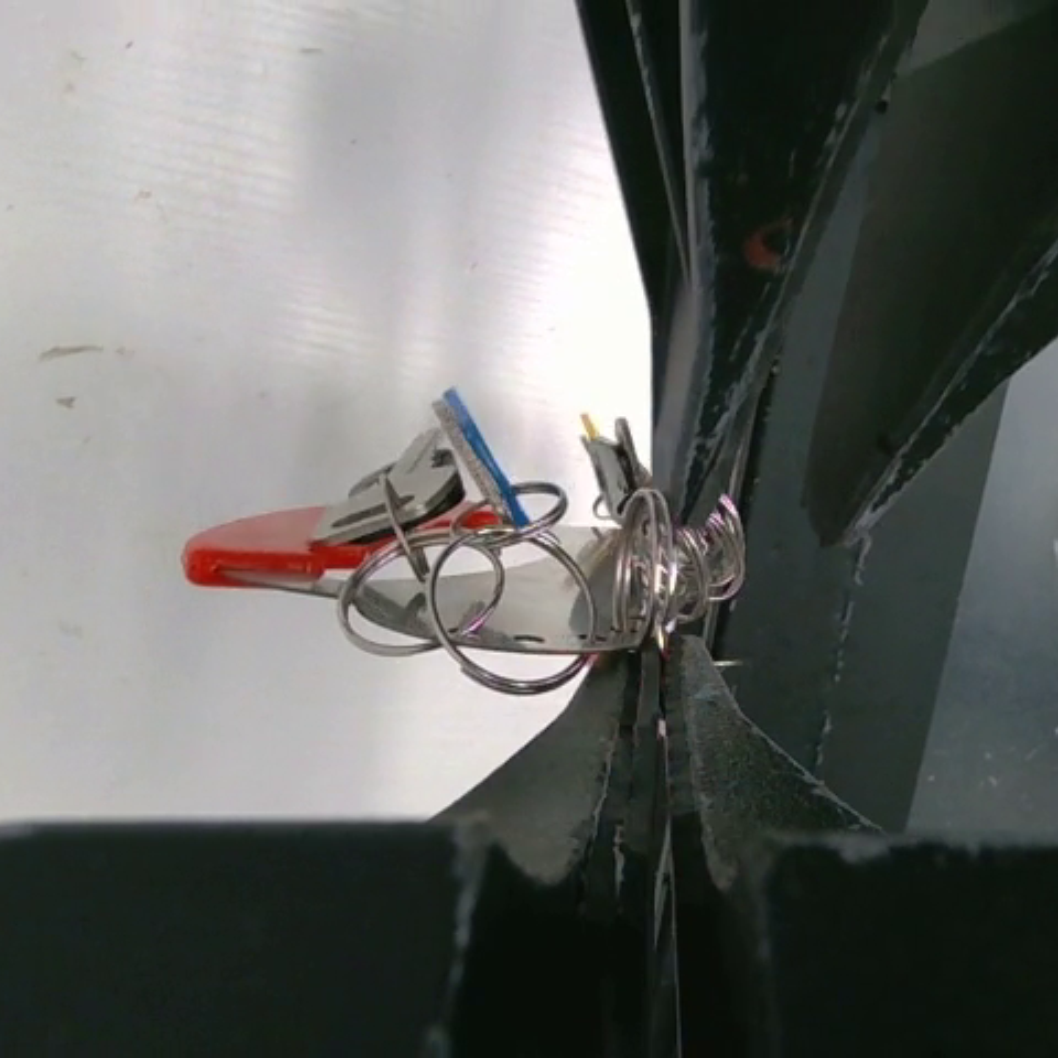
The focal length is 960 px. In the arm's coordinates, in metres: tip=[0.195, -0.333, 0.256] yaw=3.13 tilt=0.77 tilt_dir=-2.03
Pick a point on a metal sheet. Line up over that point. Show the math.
Metal sheet: pixel (137, 236)
Going straight down, the gripper lands at: (429, 473)
Error right in the picture ≈ -0.091 m
Error up in the picture ≈ 0.083 m
Picture right, in the arm's axes = (cos(yaw), sin(yaw)) = (cos(3.13), sin(3.13)) = (-1.000, 0.012)
Picture up, in the arm's axes = (-sin(yaw), cos(yaw)) = (-0.012, -1.000)
Move = error right × picture right + error up × picture up = -0.091 × (-1.000, 0.012) + 0.083 × (-0.012, -1.000) = (0.090, -0.084) m
Goal = tip + move = (0.195, -0.333) + (0.090, -0.084) = (0.285, -0.417) m
Distance to move = √(0.090² + (-0.084)²) = 0.123 m
Already lined up (within 0.02 m)? 0.123 ≥ 0.02, so no
